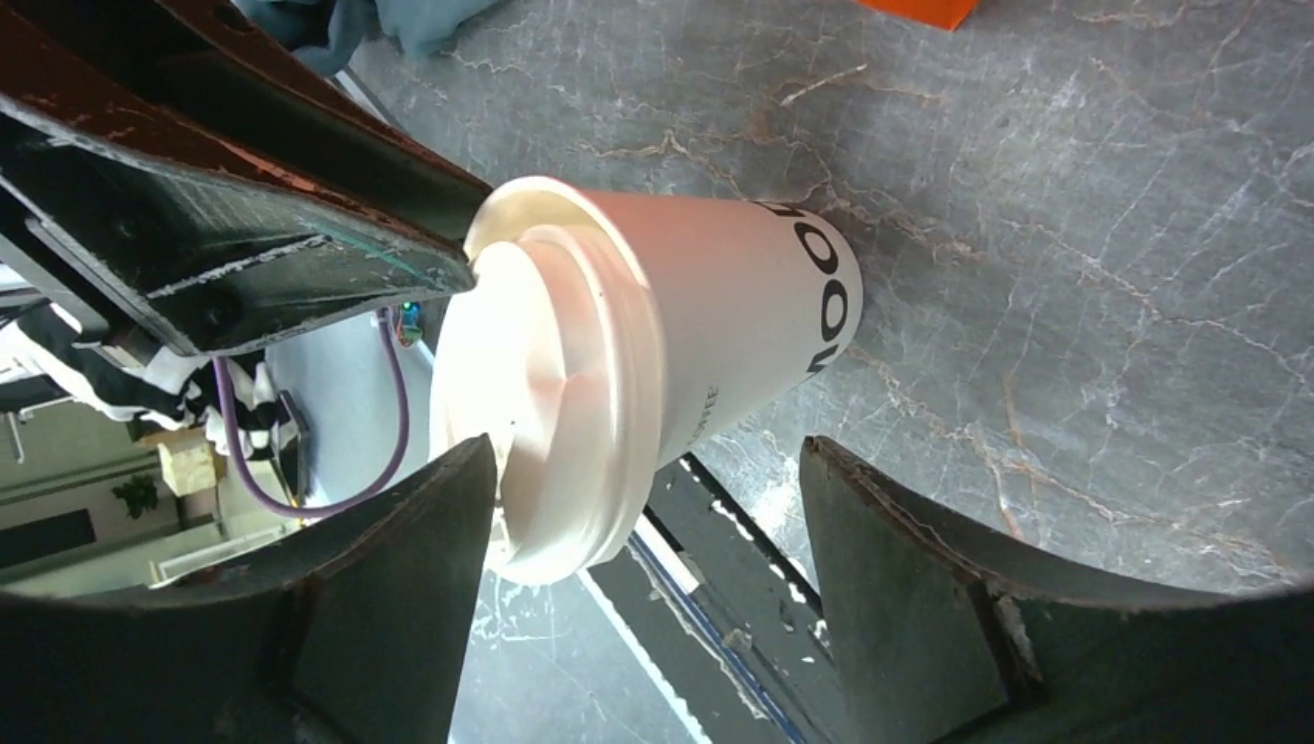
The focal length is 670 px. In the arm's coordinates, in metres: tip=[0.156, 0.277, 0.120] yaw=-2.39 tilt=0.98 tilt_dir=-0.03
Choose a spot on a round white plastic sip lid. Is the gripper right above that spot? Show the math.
Round white plastic sip lid: pixel (549, 355)
Where the gripper would land: (646, 449)
Gap right in the picture: about -0.013 m
Gap up in the picture: about 0.022 m
Picture right, in the arm's axes = (cos(yaw), sin(yaw)) = (cos(-2.39), sin(-2.39)) = (-0.731, -0.683)
Picture up, in the arm's axes = (-sin(yaw), cos(yaw)) = (0.683, -0.731)
Move = gap right * picture right + gap up * picture up = -0.013 * (-0.731, -0.683) + 0.022 * (0.683, -0.731) = (0.025, -0.007) m
Target = tip + move = (0.156, 0.277) + (0.025, -0.007) = (0.181, 0.270) m
Length of the move = sqrt(0.025^2 + (-0.007)^2) = 0.026 m
Lined up (within 0.02 m)? 0.026 >= 0.02, so no
